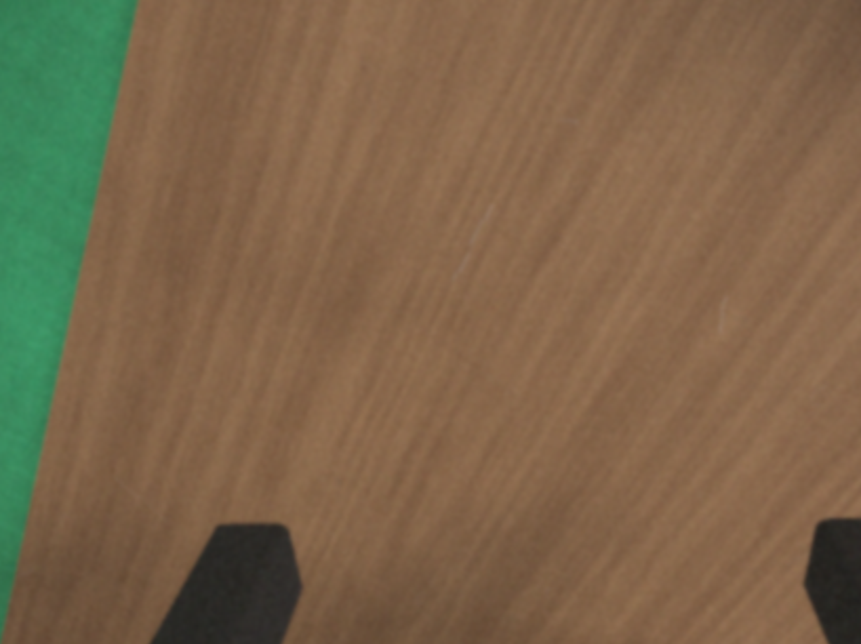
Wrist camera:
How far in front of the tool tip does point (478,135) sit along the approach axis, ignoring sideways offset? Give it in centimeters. Approximately 3.0 centimeters.
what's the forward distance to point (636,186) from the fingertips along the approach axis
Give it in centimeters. Approximately 3.0 centimeters.
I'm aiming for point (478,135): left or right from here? Left.
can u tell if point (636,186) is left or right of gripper Right.
